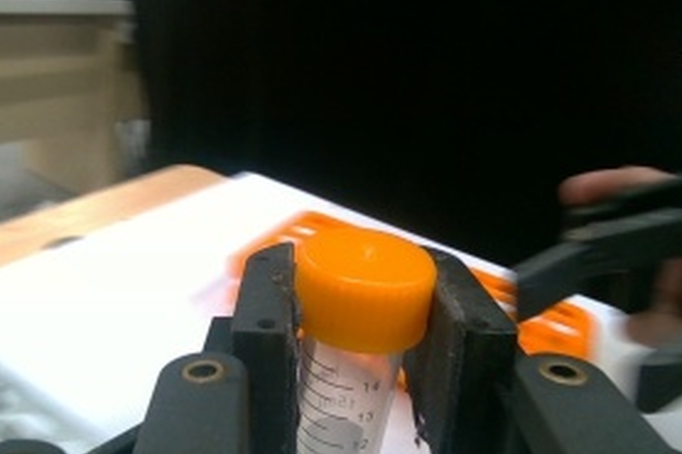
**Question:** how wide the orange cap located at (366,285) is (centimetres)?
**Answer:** The width of the orange cap located at (366,285) is 2.4 centimetres.

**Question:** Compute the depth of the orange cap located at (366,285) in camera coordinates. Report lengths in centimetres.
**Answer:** Relative to the camera, the orange cap located at (366,285) sits at a depth of 8.9 centimetres.

